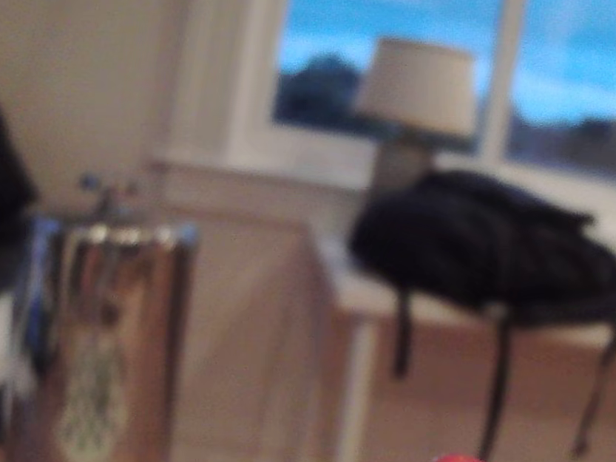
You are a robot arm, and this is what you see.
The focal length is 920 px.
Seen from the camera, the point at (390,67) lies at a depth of 139 centimeters.
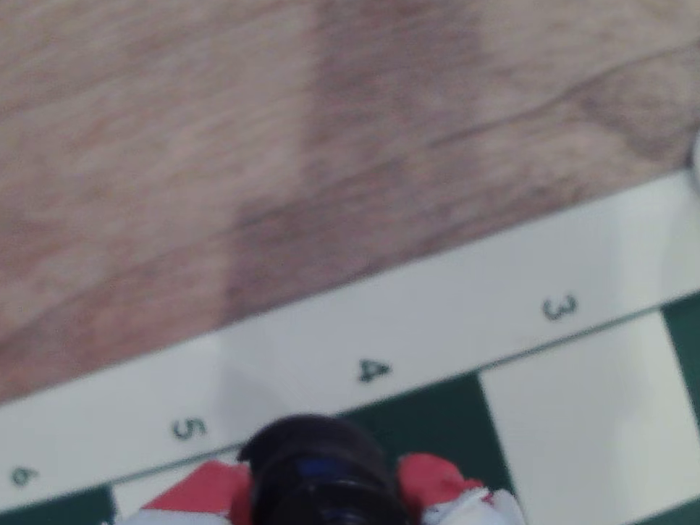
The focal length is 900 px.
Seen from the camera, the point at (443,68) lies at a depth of 18 centimeters.
